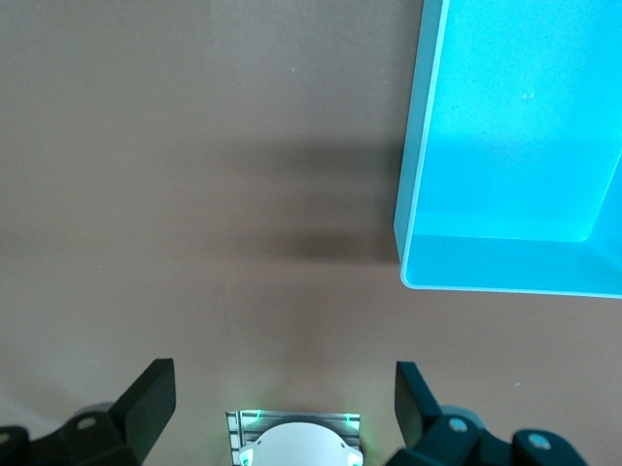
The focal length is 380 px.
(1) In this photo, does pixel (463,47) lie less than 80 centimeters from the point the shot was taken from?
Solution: yes
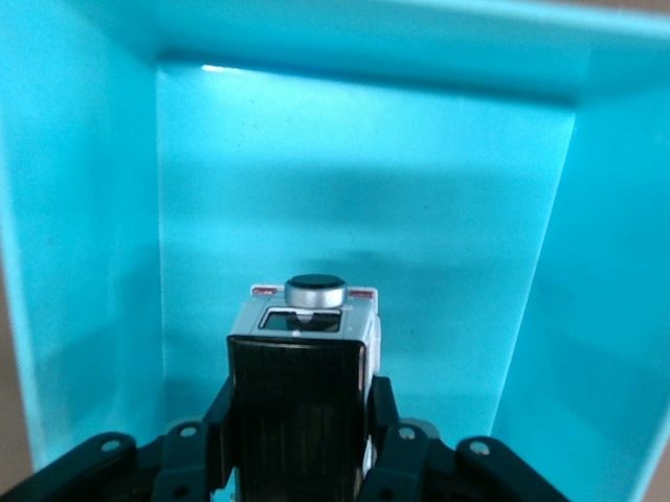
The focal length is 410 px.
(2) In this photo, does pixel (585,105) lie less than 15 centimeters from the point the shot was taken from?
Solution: no
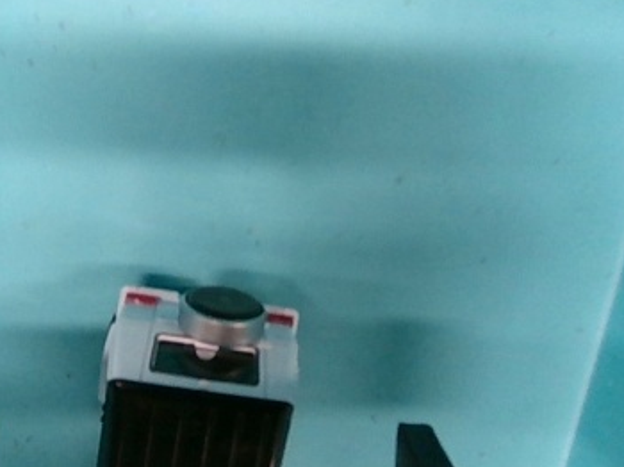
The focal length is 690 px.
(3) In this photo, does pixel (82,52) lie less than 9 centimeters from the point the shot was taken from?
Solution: no
